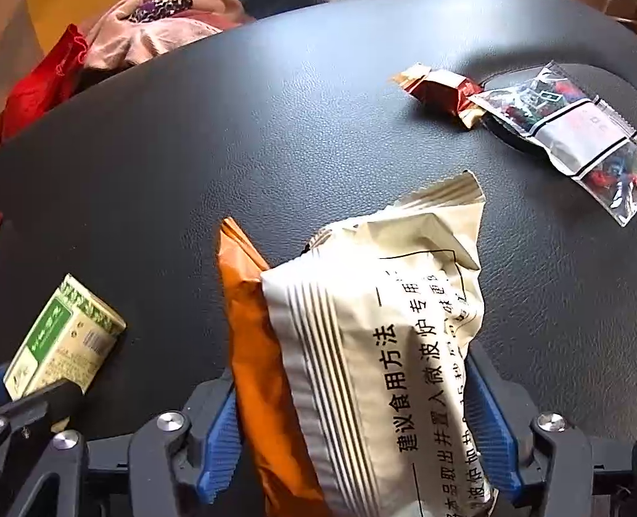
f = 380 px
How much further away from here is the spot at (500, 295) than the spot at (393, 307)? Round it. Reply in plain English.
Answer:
7 centimeters.
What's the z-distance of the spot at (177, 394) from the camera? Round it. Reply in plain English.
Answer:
Around 16 centimeters.
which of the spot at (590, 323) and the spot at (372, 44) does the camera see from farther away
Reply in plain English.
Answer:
The spot at (372, 44).
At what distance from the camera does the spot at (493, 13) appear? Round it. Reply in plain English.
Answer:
Close to 31 centimeters.
